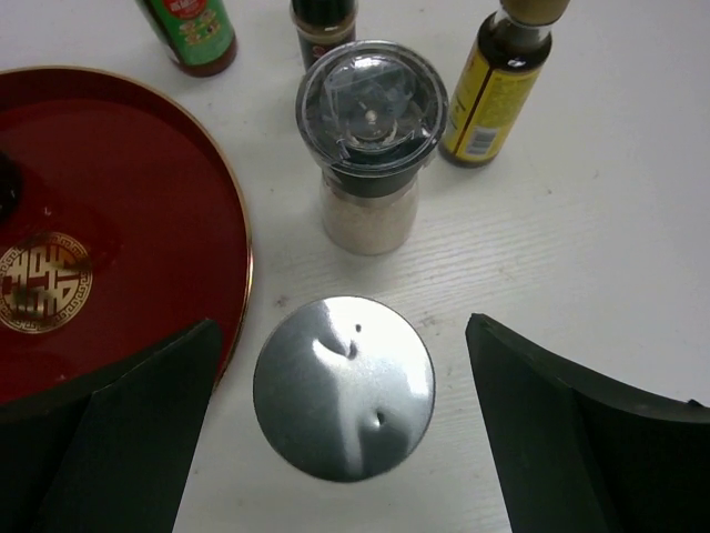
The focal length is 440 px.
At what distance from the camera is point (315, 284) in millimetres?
293

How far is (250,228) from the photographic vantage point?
0.911 ft

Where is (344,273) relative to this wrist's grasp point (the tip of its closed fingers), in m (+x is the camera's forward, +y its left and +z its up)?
(0.145, 0.003, 0.017)

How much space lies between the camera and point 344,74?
17.8 centimetres

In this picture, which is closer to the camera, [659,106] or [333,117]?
[333,117]

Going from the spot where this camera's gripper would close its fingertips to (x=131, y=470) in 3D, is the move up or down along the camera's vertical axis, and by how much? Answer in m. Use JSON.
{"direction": "down", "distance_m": 0.023}

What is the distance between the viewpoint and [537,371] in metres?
0.092

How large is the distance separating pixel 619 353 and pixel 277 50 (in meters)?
0.327

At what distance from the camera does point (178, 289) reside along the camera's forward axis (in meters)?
0.291

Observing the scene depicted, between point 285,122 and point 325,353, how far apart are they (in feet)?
0.761

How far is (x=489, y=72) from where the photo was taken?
0.219m

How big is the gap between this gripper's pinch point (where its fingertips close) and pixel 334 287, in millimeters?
144

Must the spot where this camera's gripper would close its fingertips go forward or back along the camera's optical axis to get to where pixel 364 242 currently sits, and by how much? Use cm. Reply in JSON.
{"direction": "forward", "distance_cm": 12.7}

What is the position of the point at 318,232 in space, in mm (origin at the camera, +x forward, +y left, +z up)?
(302, 26, 26)

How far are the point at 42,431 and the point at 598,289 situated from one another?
30.6 centimetres

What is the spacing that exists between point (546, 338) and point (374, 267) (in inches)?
4.77

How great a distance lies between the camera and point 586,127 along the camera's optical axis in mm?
316

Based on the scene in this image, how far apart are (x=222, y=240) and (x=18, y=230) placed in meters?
0.146

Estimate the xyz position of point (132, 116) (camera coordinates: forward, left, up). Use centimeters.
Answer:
(32.1, 16.7, 11.5)

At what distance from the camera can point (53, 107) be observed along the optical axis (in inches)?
12.74

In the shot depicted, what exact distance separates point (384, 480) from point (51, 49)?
1.327 feet

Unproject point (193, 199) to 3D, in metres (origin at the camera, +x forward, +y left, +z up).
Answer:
(0.306, 0.115, 0.050)

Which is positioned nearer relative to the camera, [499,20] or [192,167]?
[499,20]

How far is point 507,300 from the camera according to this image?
0.946ft

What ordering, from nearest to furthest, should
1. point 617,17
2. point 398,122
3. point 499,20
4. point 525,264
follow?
point 398,122, point 499,20, point 525,264, point 617,17

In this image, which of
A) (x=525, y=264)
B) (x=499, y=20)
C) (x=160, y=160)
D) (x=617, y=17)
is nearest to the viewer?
(x=499, y=20)

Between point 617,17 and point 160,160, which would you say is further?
point 617,17
